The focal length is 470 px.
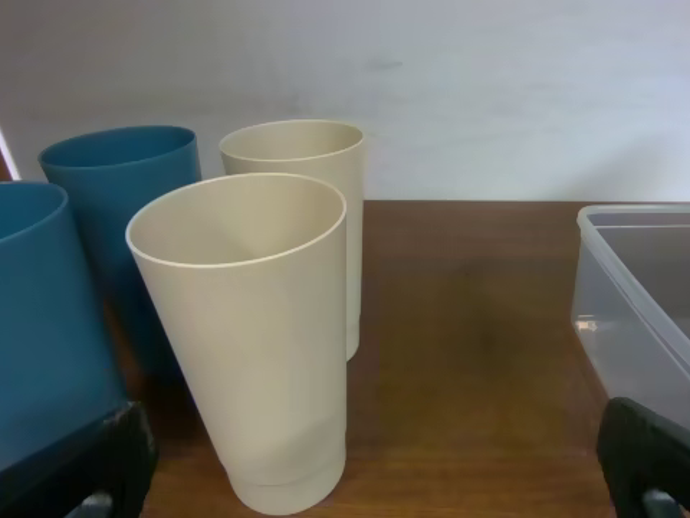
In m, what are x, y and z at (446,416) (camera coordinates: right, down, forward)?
(0.068, 0.106, 0.308)

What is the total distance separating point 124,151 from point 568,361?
35.3 centimetres

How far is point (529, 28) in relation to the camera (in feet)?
1.67

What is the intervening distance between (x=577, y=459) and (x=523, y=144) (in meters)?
0.41

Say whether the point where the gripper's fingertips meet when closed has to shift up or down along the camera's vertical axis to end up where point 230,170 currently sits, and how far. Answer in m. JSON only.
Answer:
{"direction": "up", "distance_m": 0.086}

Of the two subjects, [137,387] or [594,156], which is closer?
[137,387]

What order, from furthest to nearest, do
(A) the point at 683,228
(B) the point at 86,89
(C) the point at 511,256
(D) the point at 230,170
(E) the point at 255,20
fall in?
1. (B) the point at 86,89
2. (E) the point at 255,20
3. (C) the point at 511,256
4. (A) the point at 683,228
5. (D) the point at 230,170

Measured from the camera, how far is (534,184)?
60.1cm

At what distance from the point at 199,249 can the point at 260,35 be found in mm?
405

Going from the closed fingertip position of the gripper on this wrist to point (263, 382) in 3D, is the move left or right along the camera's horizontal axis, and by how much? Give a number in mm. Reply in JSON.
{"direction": "left", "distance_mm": 40}

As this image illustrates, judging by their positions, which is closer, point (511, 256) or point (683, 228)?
point (683, 228)

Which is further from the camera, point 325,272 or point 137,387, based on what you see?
point 137,387

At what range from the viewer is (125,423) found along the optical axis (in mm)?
89

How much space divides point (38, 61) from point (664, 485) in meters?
0.74

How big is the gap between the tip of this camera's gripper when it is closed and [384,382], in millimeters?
253

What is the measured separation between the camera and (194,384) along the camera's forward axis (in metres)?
0.21

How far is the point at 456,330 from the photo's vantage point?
385 millimetres

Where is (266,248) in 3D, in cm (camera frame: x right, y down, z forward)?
(-4.1, -0.6, 25.4)

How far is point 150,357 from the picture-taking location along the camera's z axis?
0.34 m

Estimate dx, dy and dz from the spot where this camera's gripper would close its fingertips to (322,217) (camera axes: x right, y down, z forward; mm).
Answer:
(-17, -53, 128)

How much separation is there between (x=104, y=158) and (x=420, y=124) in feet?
1.24

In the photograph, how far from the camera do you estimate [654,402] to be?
0.25 metres

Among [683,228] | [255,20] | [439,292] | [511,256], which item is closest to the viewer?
[683,228]

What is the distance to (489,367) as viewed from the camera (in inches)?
13.54

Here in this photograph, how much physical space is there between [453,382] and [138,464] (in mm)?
275

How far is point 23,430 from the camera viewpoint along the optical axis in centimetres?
22.7

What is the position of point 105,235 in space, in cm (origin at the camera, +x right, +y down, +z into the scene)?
(-13.9, -1.4, 28.4)
